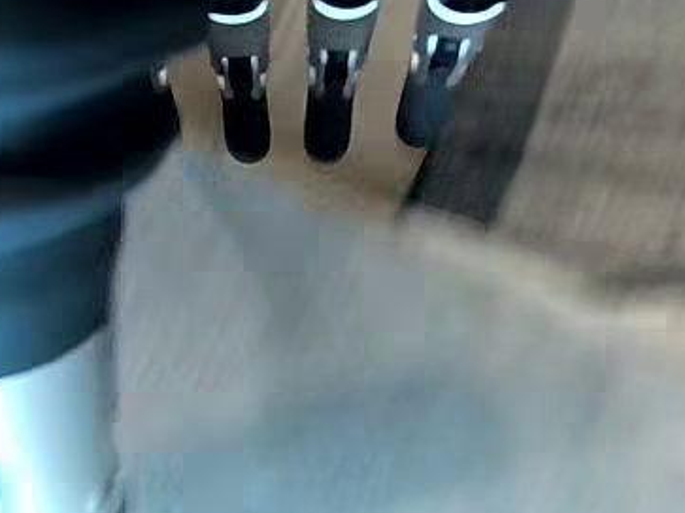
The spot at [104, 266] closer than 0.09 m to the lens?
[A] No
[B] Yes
[B] Yes
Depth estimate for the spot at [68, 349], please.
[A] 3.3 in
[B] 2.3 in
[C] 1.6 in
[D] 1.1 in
[B] 2.3 in
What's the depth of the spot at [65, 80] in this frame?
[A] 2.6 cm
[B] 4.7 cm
[B] 4.7 cm
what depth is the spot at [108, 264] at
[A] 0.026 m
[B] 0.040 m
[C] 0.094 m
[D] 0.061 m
[D] 0.061 m
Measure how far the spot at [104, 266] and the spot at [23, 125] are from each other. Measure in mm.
18 mm
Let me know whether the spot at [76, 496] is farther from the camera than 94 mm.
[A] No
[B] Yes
[A] No
